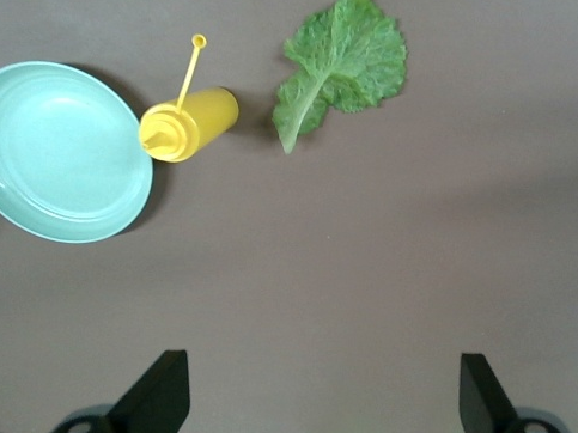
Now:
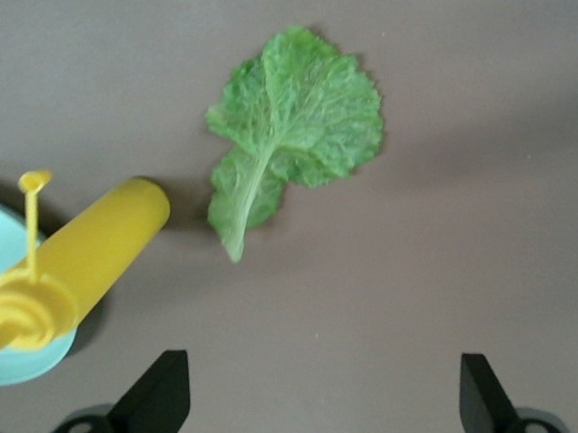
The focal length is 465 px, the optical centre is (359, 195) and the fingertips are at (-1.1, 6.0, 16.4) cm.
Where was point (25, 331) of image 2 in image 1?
[169, 142]
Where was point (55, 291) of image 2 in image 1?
[189, 121]
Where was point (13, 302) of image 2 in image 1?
[166, 120]
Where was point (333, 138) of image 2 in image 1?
[370, 74]
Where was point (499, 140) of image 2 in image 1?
[484, 98]
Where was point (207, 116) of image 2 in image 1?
[284, 45]
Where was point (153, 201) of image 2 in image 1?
[230, 104]
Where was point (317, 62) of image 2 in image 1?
[367, 20]
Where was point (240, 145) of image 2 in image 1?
[305, 68]
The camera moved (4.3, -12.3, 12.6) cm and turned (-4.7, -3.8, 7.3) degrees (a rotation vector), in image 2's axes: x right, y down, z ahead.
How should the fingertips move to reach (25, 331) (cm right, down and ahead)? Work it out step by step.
In image 1: (169, 142)
Lens distortion: small
Without the rotation = (169, 142) rotated by (4.7, 3.8, -7.3) degrees = (195, 127)
Parallax in y = 127 - 331 = -204 px
Pixels from centre = 127 - 195 = -68 px
Depth = (focal length · move down - pixels from centre · move ahead) / parallax = (465 · (-12.3) - (-68) · 12.6) / (-204) = (-5719.5 - (-856.8)) / (-204) = -4862.7 / (-204) = 23.8 cm
Right of the camera ≈ -17.3 cm
Down from the camera ≈ 7.1 cm
From the fingertips = (right, down, depth) - fingertips = (-17.3, 7.1, 23.8) - (-1.1, 6.0, 16.4) = (-16.2, 1.1, 7.4) cm
Would the fingertips close on that exact spot? no
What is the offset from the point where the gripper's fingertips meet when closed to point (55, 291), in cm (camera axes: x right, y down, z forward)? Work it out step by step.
In image 1: (189, 121)
Lens distortion: small
Without the rotation = (189, 121) rotated by (4.7, 3.8, -7.3) degrees = (211, 104)
Parallax in y = 104 - 291 = -187 px
Pixels from centre = 104 - 195 = -91 px
Depth = (focal length · move down - pixels from centre · move ahead) / parallax = (465 · (-12.3) - (-91) · 12.6) / (-187) = (-5719.5 - (-1146.6)) / (-187) = -4572.9 / (-187) = 24.5 cm
Right of the camera ≈ -16.3 cm
Down from the camera ≈ 5.1 cm
From the fingertips = (right, down, depth) - fingertips = (-16.3, 5.1, 24.5) - (-1.1, 6.0, 16.4) = (-15.2, -0.9, 8.1) cm
Would the fingertips close on that exact spot? no
